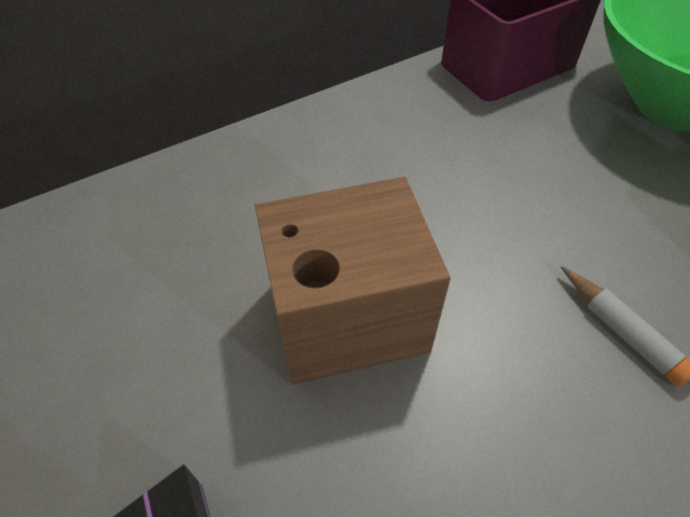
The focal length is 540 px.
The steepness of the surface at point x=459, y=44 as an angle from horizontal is 90°.
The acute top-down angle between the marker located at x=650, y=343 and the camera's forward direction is 34°.
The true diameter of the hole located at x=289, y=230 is 0.9 cm.
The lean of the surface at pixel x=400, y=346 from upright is 0°.
